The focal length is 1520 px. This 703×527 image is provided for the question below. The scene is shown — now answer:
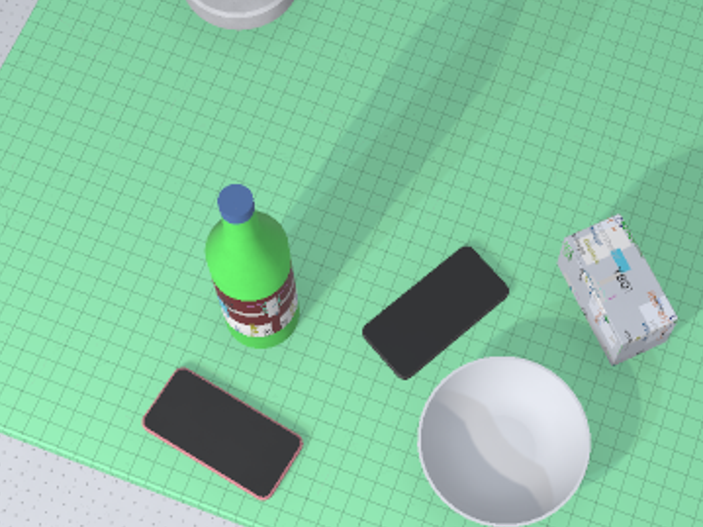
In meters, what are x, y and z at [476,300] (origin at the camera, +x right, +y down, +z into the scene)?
(0.128, 0.038, 1.561)

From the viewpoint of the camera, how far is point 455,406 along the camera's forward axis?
1515 millimetres

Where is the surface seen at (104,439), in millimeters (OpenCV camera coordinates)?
(-241, 172, 1529)

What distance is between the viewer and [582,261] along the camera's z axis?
1.500 metres

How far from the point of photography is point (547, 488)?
58.50 inches

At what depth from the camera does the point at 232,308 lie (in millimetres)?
1453

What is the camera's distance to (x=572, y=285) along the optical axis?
1.555 metres

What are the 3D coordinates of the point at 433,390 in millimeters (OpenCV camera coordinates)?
(80, 124, 1491)

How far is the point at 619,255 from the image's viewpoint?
150.1 centimetres

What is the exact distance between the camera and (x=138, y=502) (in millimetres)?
2434

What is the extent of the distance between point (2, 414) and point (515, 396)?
1.665 ft

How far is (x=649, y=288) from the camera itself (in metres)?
1.488

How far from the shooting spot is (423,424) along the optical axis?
4.868 ft
